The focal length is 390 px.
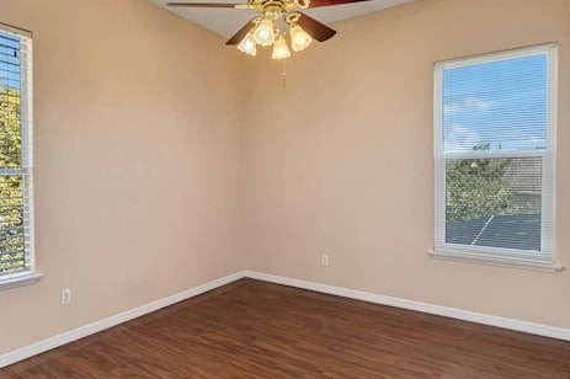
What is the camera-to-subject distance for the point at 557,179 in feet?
10.2

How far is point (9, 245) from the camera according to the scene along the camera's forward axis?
2.63m

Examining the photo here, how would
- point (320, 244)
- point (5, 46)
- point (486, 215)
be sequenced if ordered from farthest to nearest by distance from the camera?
1. point (320, 244)
2. point (486, 215)
3. point (5, 46)

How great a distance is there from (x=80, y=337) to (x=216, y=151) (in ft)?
7.52

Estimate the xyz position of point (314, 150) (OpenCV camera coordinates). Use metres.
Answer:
(0.32, -0.43, 4.31)

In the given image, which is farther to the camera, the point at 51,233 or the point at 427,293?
the point at 427,293

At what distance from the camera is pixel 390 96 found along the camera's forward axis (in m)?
3.82

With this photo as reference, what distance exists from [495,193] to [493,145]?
41 centimetres

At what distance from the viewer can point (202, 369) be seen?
2584 millimetres

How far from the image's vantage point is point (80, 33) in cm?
300

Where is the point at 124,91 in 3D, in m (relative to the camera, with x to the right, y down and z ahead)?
(-1.41, -0.86, 3.35)

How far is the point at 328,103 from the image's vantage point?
13.8 feet

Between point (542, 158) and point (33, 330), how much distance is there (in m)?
4.11

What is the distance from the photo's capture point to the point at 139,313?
350 centimetres

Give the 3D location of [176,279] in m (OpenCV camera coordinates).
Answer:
(-1.11, 0.92, 3.90)

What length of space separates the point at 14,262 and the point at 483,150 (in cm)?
380

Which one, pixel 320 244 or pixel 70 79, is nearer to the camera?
pixel 70 79

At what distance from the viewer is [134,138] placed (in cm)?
346

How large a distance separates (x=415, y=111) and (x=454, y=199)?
889 mm

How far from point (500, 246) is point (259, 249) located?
8.43 ft

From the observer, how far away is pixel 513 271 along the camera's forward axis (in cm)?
329

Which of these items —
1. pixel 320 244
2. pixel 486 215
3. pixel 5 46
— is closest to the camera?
pixel 5 46

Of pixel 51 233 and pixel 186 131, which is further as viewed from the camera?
pixel 186 131
